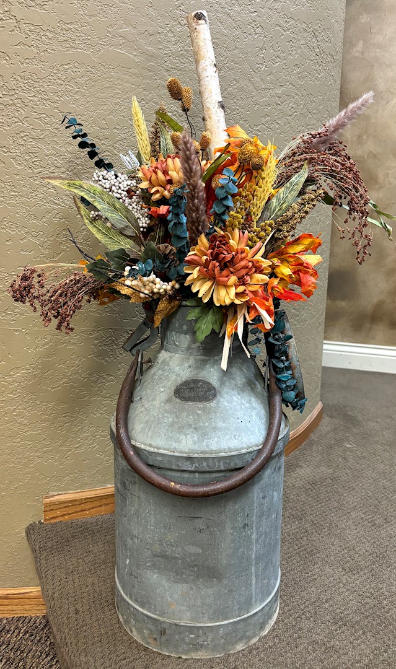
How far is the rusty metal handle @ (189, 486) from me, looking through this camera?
about 125.2 cm

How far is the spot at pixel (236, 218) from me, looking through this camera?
about 122.3 cm

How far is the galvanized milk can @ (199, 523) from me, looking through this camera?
about 130.6 cm

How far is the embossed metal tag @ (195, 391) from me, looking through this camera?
about 130.7 cm

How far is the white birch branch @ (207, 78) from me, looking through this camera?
about 136.3 cm

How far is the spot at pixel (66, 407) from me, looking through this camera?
about 171.1 cm

